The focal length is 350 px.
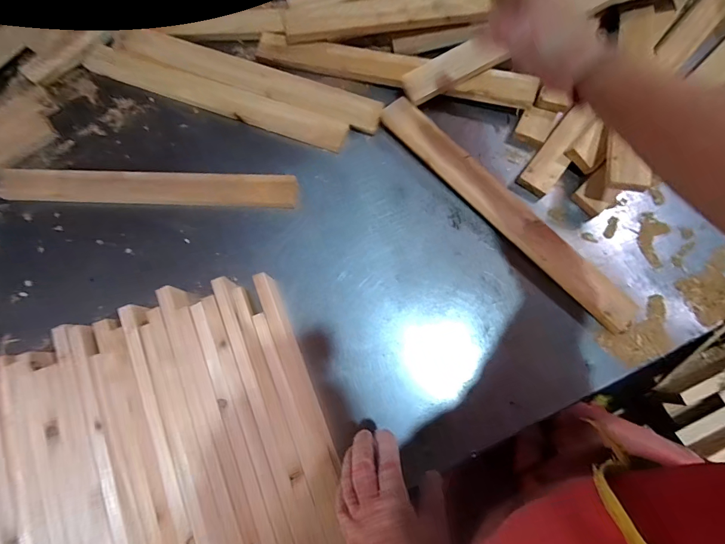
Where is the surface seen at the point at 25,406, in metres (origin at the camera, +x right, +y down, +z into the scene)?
(-0.463, 0.185, 0.485)

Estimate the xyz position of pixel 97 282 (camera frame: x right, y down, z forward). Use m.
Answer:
(-0.433, 0.017, 0.574)

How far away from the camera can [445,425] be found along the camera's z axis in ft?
1.632

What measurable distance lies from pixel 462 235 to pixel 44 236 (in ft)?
2.287

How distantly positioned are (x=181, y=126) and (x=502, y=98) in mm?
564

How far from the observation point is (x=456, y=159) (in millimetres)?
562

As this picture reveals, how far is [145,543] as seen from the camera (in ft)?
1.438

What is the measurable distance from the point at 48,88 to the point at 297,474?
0.803m

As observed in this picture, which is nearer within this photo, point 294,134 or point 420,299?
point 420,299

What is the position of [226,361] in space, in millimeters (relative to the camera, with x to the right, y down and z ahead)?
(-186, 122, 481)

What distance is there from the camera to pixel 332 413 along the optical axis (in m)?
0.507

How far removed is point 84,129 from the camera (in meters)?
0.639

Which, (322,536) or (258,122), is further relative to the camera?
(258,122)

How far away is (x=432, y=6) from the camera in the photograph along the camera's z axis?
60.1 cm

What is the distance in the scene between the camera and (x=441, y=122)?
620 millimetres

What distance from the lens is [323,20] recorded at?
2.018ft

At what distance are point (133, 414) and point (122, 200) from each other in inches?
13.91

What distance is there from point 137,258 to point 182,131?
241 mm

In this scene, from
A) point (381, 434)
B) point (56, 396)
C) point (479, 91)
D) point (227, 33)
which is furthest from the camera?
point (227, 33)

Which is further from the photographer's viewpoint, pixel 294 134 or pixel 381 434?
pixel 294 134

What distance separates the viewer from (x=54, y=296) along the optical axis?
57.0 centimetres

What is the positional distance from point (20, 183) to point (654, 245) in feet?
3.492

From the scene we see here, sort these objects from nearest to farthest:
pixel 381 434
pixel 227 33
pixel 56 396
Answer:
1. pixel 381 434
2. pixel 56 396
3. pixel 227 33
